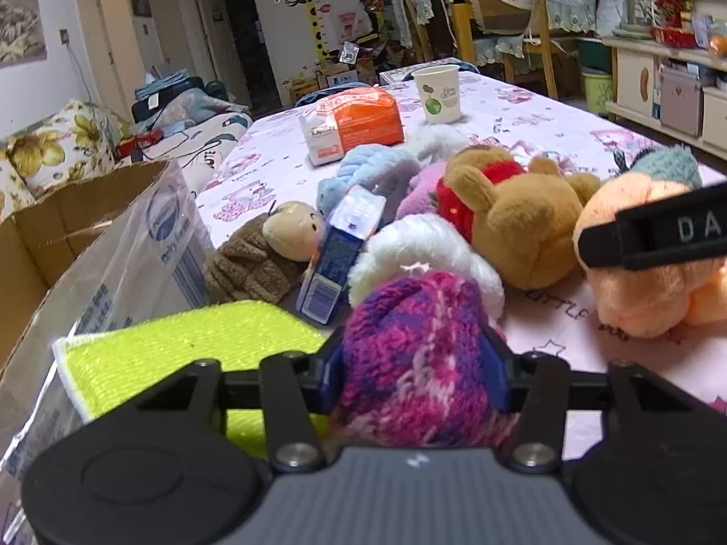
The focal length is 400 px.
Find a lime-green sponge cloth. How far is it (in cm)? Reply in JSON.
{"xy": [102, 368], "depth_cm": 9.5}
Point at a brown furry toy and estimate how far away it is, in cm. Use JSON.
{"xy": [264, 259], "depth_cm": 21.5}
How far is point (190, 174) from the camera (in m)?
0.950
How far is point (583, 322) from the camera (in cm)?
18.6
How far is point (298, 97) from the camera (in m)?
3.647
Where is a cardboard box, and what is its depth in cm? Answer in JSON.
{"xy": [114, 251], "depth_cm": 14.1}
